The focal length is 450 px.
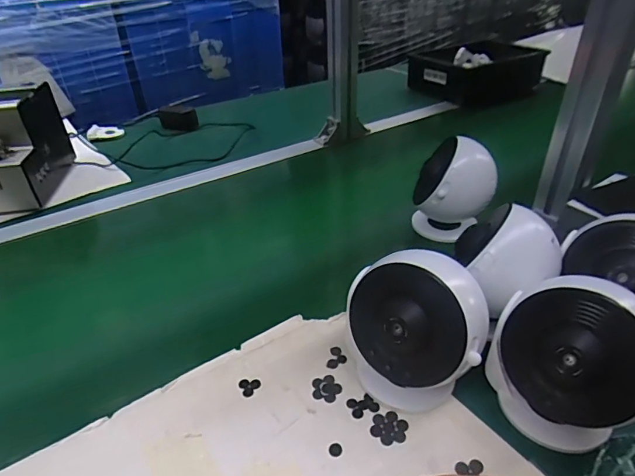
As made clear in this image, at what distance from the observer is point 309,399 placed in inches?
15.24

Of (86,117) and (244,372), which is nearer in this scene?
(244,372)

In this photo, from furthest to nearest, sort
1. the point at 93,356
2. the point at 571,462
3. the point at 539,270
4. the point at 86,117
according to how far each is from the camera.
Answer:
the point at 93,356 → the point at 86,117 → the point at 539,270 → the point at 571,462

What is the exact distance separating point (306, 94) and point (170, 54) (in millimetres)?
353

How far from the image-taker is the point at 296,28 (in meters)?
1.456

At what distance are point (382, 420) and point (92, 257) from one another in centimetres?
102.0

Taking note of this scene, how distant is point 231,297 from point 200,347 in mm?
174

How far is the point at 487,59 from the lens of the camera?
119.5 cm

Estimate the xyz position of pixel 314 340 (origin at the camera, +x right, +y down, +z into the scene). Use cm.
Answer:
(-0.3, 10.1, 44.2)

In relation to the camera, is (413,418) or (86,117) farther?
(86,117)

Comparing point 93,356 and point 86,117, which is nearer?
point 86,117

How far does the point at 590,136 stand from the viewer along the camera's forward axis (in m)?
0.490

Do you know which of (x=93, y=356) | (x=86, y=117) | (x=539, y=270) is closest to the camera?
(x=539, y=270)

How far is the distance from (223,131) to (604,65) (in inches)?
28.20

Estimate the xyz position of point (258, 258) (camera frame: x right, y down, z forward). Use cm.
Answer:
(-17.6, 6.0, 132.7)

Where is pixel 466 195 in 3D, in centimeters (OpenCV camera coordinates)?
(18.1, -5.1, 54.3)

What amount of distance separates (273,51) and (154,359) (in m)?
0.934

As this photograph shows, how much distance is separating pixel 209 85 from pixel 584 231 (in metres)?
1.024

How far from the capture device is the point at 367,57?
1.506 meters

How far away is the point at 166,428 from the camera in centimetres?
36.4

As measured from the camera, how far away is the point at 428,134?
112.7cm

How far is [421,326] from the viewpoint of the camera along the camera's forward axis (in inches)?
13.35

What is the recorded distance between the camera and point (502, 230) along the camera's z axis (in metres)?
0.392
